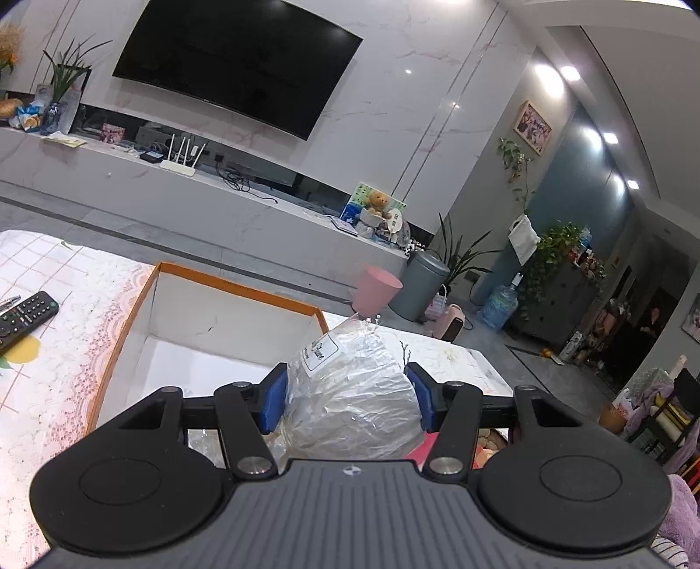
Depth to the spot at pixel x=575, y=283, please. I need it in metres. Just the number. 2.77
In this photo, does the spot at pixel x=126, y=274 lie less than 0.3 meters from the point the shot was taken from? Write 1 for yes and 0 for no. 0
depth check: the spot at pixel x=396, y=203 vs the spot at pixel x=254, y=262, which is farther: spot at pixel x=396, y=203
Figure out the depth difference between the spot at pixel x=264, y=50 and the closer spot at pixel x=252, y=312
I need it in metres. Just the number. 0.88
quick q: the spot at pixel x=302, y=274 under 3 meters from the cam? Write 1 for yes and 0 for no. 1
